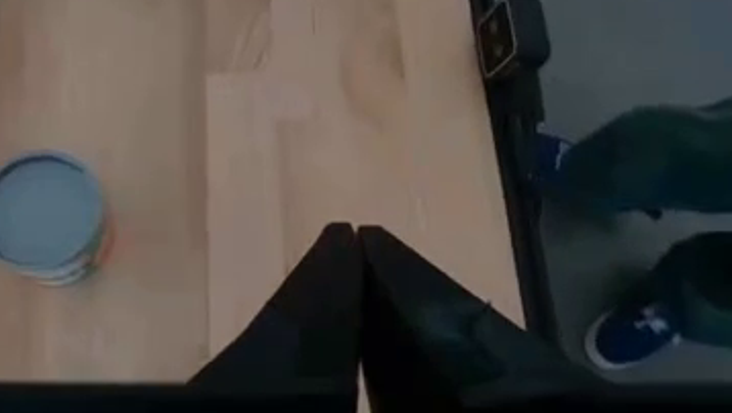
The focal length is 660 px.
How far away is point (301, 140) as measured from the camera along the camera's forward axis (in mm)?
441

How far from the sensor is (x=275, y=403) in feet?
0.119

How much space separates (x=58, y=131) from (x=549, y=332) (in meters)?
0.340

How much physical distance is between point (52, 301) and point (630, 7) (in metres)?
1.570

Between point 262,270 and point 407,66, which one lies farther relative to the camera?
point 407,66

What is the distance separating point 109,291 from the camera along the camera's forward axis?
38.6 cm

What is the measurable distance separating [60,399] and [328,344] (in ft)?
0.116

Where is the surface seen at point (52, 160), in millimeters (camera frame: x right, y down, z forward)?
(-170, -25, 344)

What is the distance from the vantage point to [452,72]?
483mm

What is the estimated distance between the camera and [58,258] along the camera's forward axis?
1.087 ft

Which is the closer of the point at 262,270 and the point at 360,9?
the point at 262,270

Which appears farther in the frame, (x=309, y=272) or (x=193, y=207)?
(x=193, y=207)

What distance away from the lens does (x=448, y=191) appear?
0.457 metres

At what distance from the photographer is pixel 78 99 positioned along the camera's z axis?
0.411m

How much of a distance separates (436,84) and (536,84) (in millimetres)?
69

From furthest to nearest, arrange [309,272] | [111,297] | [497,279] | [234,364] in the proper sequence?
[497,279], [111,297], [309,272], [234,364]

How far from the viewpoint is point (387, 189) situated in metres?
0.447

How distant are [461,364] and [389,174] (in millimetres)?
386

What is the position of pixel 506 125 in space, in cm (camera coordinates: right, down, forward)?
(9.7, -5.8, 47.3)

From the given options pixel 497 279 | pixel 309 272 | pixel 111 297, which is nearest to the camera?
pixel 309 272

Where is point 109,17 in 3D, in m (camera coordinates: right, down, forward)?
(-0.176, -0.130, 0.431)

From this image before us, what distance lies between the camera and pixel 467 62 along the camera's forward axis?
19.20 inches

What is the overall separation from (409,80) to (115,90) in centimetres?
20.4
